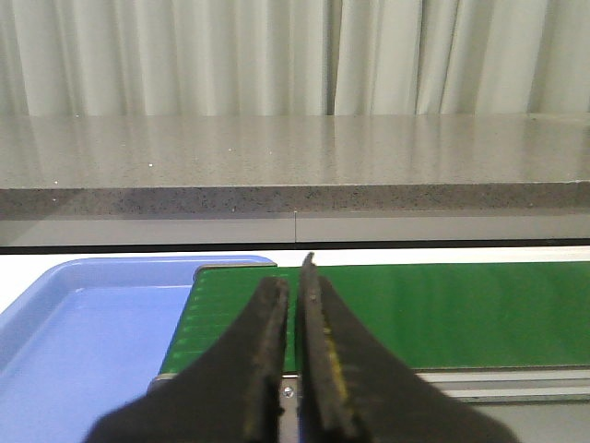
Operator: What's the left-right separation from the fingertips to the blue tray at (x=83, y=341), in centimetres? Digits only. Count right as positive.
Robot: -19.9
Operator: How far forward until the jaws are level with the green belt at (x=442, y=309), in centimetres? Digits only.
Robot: 21.5
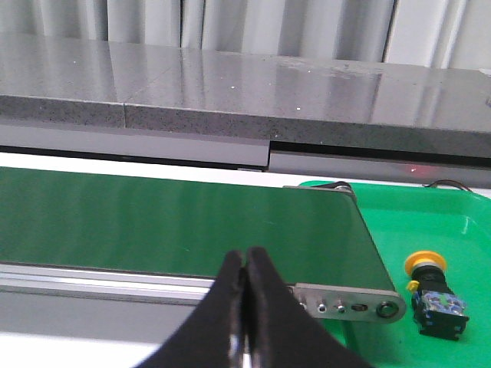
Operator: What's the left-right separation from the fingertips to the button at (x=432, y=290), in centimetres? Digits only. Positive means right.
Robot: 16.3
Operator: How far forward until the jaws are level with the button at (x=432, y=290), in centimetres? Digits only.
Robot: 17.4
